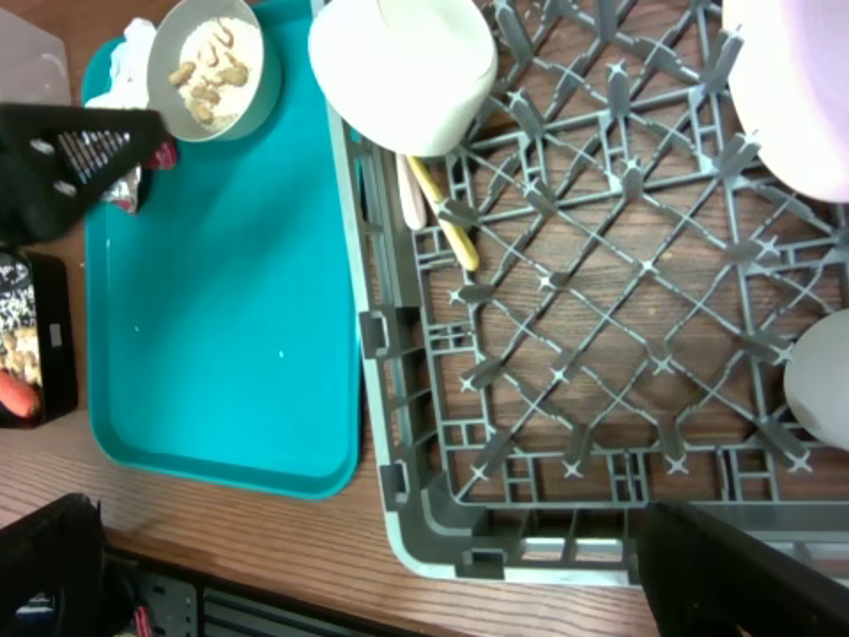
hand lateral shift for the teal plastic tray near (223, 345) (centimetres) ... left by 13.5
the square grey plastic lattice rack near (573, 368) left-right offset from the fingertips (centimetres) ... right by 13.7
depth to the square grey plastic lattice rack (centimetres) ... 39.1
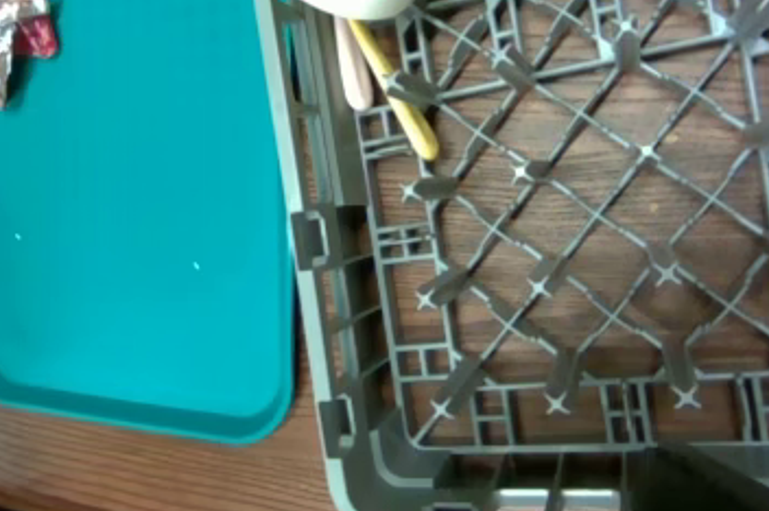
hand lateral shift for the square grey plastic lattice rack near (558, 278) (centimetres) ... right by 13.8
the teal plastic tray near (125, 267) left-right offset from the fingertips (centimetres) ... left by 13.2
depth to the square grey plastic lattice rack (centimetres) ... 38.8
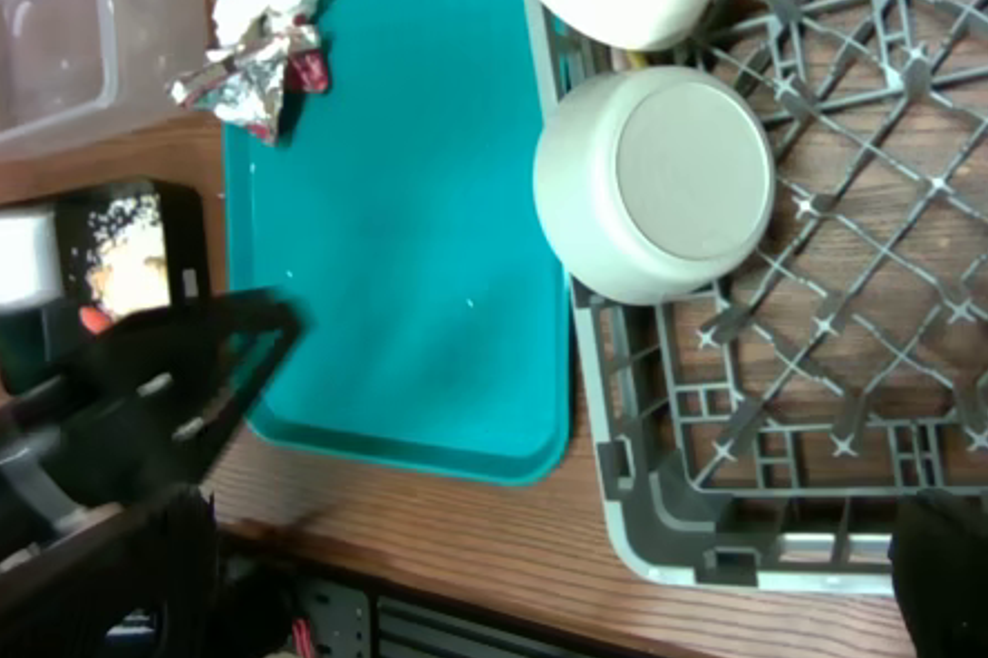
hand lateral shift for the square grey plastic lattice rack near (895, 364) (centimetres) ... right by 17.5
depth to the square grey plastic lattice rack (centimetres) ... 37.2
